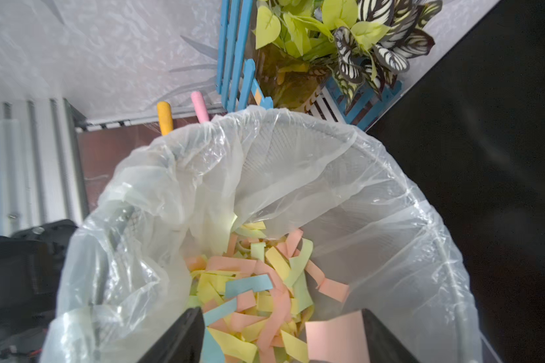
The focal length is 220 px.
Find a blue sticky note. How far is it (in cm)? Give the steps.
Pixel: (258, 283)
Edges: (225, 290), (271, 280)
Span in pixels = √((271 − 225)² + (290 − 280)²) = 47 px
Actual span ≈ 6.2 cm
Depth = focal length × actual span / span in pixels = 220 × 6.2 / 47 = 29.0 cm
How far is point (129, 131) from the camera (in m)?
0.416
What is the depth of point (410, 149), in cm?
23.0
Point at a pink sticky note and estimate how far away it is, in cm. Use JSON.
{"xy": [335, 290], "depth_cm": 27.9}
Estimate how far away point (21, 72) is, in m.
0.340
